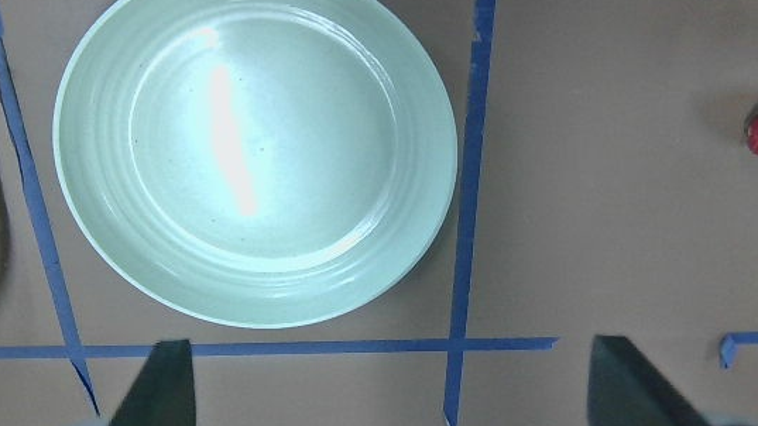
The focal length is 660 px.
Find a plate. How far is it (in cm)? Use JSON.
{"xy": [254, 136], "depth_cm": 33.6}
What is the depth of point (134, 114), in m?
0.33
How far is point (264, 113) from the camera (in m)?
0.33
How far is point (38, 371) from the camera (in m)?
0.41
